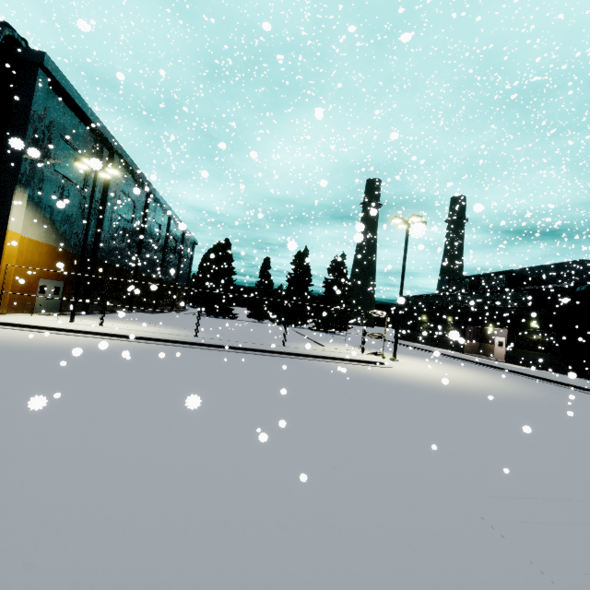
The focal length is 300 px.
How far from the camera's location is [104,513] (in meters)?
3.36

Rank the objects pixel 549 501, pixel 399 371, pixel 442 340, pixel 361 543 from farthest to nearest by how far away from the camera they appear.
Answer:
pixel 442 340 > pixel 399 371 > pixel 549 501 > pixel 361 543

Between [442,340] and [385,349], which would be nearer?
[385,349]

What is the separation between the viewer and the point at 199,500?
3.79m

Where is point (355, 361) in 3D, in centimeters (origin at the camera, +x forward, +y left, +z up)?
(1747, -358, -396)

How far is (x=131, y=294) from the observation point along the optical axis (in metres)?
36.6

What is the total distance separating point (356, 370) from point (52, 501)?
43.9 feet

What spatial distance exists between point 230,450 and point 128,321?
23327 mm

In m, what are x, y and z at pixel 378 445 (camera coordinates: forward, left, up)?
(6.19, -1.75, -3.16)

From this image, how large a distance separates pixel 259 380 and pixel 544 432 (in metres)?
8.80

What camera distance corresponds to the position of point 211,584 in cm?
269

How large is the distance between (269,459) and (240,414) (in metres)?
2.14

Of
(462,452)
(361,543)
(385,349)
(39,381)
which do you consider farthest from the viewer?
(385,349)

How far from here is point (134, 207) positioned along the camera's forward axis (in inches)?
1359

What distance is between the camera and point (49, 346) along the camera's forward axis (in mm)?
11844

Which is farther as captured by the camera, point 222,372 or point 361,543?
point 222,372

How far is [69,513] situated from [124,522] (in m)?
0.64

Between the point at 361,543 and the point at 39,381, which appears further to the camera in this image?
the point at 39,381

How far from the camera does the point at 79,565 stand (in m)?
2.70

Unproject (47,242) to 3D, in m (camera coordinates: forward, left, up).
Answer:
(21.08, 17.69, 3.72)

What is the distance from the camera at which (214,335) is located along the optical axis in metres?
21.0

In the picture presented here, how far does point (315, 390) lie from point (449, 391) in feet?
21.9

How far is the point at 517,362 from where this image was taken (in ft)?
95.7
